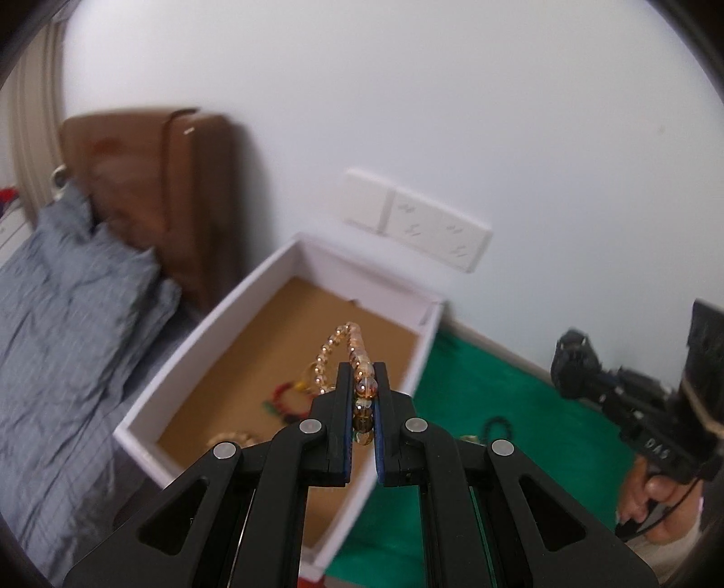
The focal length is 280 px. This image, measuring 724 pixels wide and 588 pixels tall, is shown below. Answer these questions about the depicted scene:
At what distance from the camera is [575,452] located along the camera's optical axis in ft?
1.39

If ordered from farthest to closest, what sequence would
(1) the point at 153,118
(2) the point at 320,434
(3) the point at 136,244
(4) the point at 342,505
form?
1. (3) the point at 136,244
2. (1) the point at 153,118
3. (4) the point at 342,505
4. (2) the point at 320,434

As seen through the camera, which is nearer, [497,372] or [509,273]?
[509,273]

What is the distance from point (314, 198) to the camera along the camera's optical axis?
1.672 ft

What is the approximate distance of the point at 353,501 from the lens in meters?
0.26

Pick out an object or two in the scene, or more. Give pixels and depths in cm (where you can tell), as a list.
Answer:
- white box [195, 337]: 35.6 cm
- amber bead necklace [357, 362]

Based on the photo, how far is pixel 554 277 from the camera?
0.38m

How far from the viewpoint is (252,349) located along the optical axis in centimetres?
46.7

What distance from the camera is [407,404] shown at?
0.306ft

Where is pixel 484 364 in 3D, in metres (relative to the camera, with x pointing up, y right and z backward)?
(-0.134, 0.261, -0.529)

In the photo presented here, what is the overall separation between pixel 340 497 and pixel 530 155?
1.836 ft

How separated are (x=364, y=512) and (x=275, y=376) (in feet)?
0.87

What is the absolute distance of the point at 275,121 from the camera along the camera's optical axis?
1.413ft

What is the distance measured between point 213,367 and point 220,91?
1.850 ft

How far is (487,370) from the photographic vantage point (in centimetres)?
52.4

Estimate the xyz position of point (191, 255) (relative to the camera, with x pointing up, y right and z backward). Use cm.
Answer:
(10.0, -37.5, -54.4)

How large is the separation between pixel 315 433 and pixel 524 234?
425 mm

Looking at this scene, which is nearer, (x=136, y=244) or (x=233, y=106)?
(x=233, y=106)
